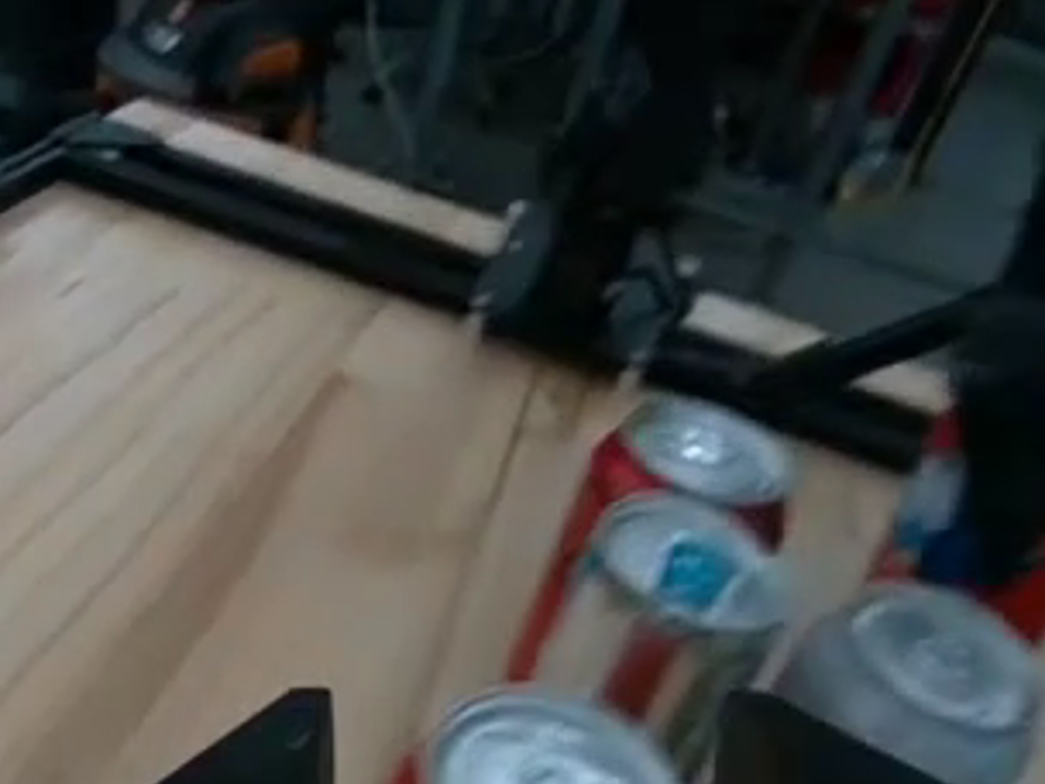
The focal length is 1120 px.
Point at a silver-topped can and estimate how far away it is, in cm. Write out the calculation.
Position in the image: (675, 613)
Opposite edges: (574, 576), (755, 675)
Size in pixels = sqrt((755 - 574)**2 + (675 - 576)**2) = 206 px
Actual size ~ 5.1 cm
Depth = focal length * actual size / size in pixels = 1120 * 5.1 / 206 = 27.7 cm
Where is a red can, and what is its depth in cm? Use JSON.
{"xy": [689, 452], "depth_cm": 34.3}
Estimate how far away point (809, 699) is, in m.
0.299
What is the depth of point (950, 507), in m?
0.366
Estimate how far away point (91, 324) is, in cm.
63.8
